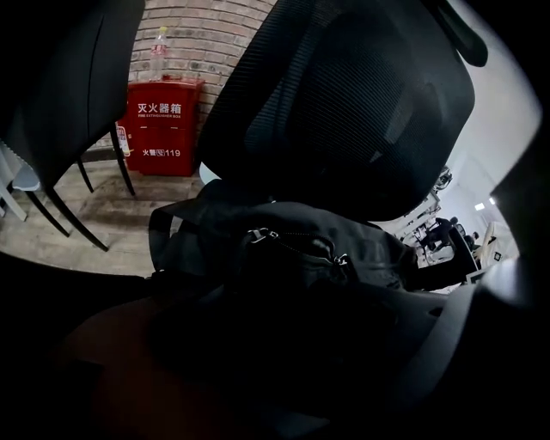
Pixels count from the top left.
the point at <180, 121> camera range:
430 mm.
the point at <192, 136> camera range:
541 mm.
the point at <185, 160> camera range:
605 mm.
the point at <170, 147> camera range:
511 mm.
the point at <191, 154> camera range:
617 mm.
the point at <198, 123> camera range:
588 mm.
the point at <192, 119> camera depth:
467 mm.
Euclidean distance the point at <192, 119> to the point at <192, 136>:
96 mm.
